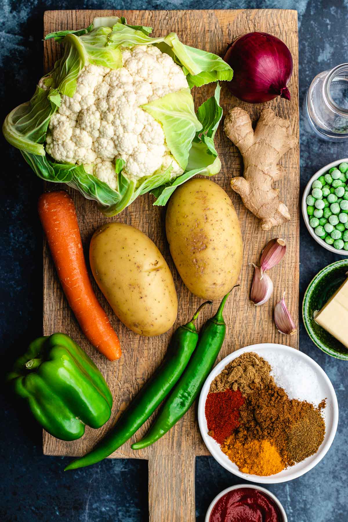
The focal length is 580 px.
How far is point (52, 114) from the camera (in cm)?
45.5
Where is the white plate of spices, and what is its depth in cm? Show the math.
Pixel: (268, 413)
Edge pixels: (207, 377), (327, 449)
Size in pixels = √((327 − 207)² + (449 − 377)²) = 140 px
Real size ≈ 12.8 cm
Depth = focal length × real size ÷ size in pixels = 580 × 12.8 ÷ 140 = 53.0 cm
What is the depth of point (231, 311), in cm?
54.4
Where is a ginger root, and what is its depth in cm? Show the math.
Pixel: (260, 162)
Edge pixels: (263, 109), (268, 229)
Size in pixels = √((268 − 263)² + (229 − 109)²) = 120 px
Real size ≈ 10.8 cm
Depth = focal length × real size ÷ size in pixels = 580 × 10.8 ÷ 120 = 52.2 cm
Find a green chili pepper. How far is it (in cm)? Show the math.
Pixel: (148, 393)
Edge pixels: (64, 470), (210, 301)
Size in pixels = √((210 − 64)² + (470 − 301)²) = 223 px
Real size ≈ 20.3 cm
Depth = focal length × real size ÷ size in pixels = 580 × 20.3 ÷ 223 = 52.8 cm
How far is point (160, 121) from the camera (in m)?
0.46
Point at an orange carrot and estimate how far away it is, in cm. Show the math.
Pixel: (75, 270)
Edge pixels: (47, 192), (110, 360)
Size in pixels = √((110 − 47)² + (360 − 192)²) = 179 px
Real size ≈ 16.2 cm
Depth = focal length × real size ÷ size in pixels = 580 × 16.2 ÷ 179 = 52.5 cm
